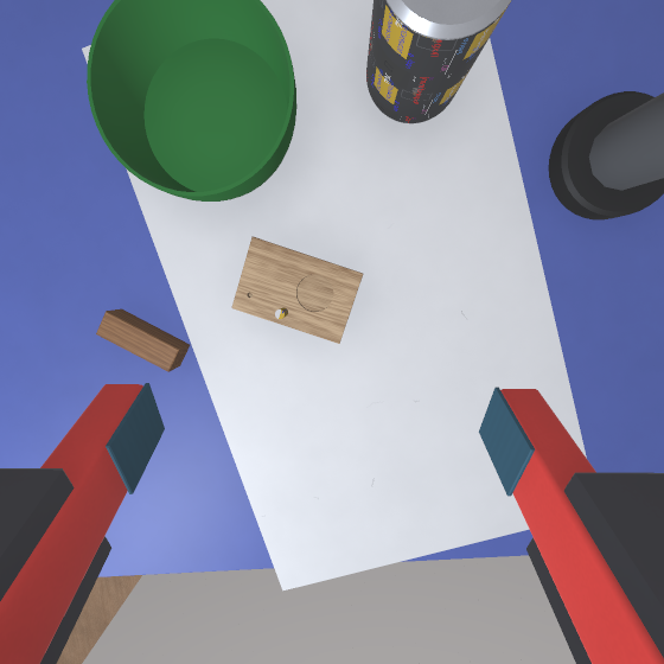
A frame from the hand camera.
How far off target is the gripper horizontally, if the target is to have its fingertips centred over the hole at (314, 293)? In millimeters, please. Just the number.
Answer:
33
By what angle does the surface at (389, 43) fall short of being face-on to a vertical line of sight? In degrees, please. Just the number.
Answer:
90
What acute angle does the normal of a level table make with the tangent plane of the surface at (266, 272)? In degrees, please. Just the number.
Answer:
90
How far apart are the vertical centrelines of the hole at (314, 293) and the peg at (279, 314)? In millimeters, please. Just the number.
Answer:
28
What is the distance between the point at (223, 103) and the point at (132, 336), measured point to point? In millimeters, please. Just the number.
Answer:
204
